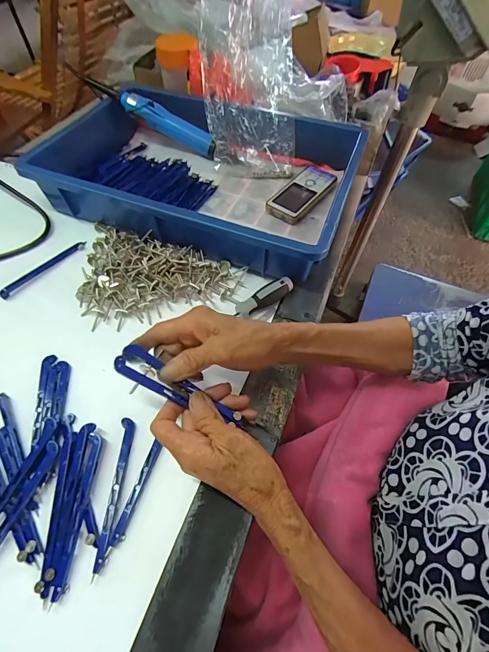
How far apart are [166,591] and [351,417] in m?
0.235

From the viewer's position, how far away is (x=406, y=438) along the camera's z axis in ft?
1.035

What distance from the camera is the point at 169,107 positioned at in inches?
23.53

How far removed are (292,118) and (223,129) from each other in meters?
0.112

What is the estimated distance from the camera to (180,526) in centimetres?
26.7

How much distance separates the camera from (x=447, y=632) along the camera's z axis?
213 mm

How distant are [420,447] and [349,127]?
0.465 meters

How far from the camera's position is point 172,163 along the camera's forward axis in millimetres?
532

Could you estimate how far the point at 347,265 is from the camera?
1022 millimetres

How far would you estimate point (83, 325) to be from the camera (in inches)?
15.26

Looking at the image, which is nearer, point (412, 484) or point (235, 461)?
point (235, 461)

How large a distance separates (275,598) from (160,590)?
15.4 centimetres

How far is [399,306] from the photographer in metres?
1.152

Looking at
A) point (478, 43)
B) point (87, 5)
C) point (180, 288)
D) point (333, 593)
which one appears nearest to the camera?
point (333, 593)

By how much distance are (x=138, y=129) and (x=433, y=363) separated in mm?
652

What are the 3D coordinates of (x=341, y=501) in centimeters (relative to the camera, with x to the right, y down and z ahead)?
(9.6, 17.3, 32.1)

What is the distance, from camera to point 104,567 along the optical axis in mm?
255

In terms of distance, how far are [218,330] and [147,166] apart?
1.239 feet

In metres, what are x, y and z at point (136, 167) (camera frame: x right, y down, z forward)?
(-0.172, -0.251, 0.518)

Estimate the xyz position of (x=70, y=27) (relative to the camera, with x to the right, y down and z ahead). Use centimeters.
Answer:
(-58.4, -99.8, 109.1)

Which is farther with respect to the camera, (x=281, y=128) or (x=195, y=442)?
(x=281, y=128)

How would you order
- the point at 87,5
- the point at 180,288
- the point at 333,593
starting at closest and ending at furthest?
1. the point at 333,593
2. the point at 180,288
3. the point at 87,5
